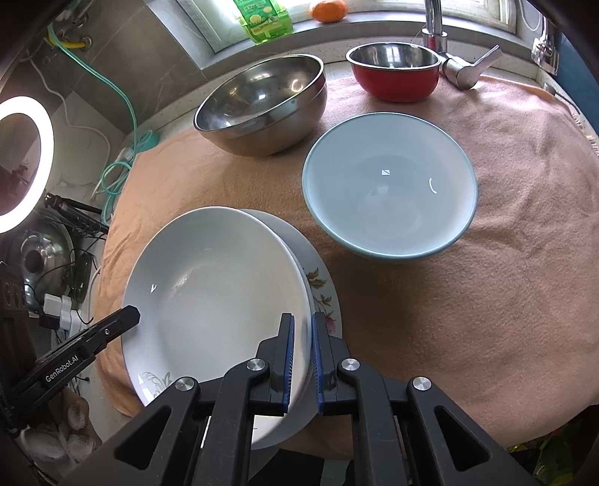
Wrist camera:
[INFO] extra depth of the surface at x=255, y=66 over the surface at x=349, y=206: 0.05 m
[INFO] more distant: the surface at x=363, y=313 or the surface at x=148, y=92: The surface at x=148, y=92
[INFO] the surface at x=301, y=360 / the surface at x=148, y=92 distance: 0.66 m
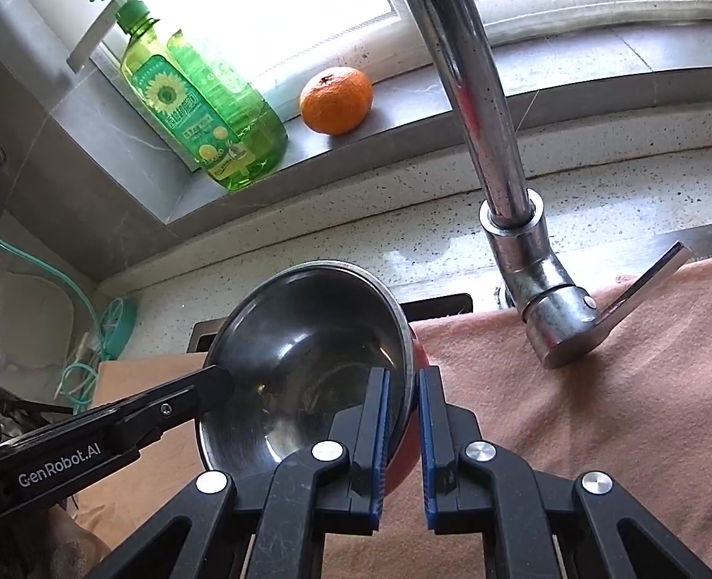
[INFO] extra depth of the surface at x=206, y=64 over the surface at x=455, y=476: 0.22 m
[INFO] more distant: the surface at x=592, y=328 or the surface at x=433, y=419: The surface at x=592, y=328
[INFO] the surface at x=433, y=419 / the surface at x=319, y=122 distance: 0.31 m
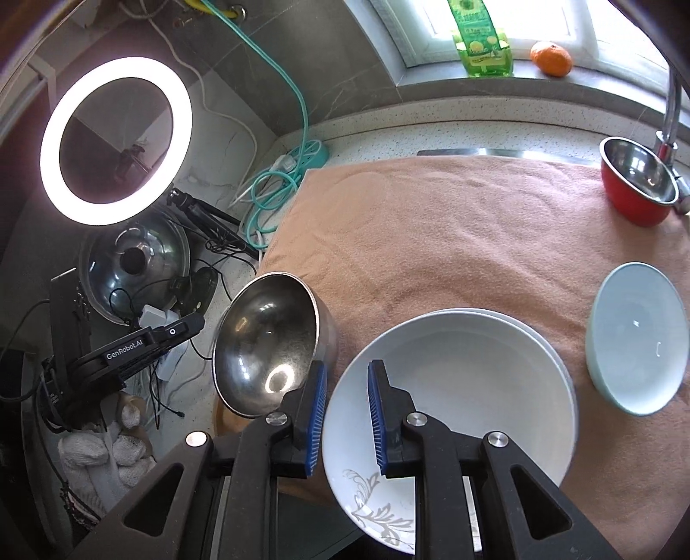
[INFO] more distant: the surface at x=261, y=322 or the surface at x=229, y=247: The surface at x=229, y=247
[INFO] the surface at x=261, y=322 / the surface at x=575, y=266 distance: 0.32 m
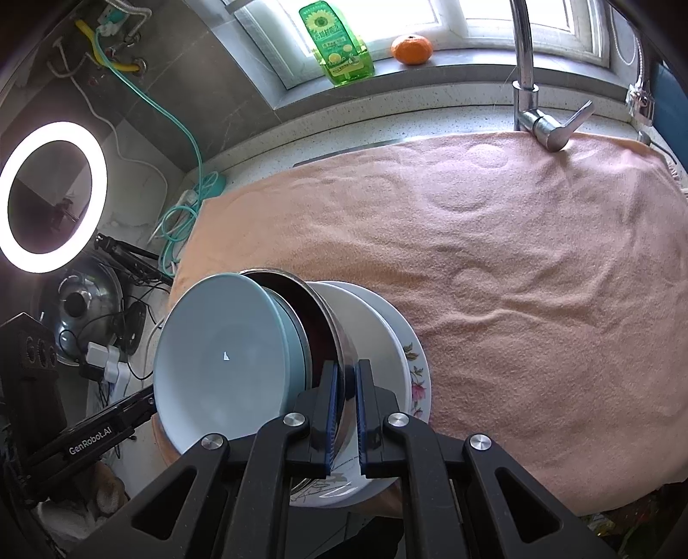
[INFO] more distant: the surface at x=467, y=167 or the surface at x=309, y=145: The surface at x=309, y=145
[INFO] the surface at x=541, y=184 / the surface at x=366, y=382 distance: 0.29 m
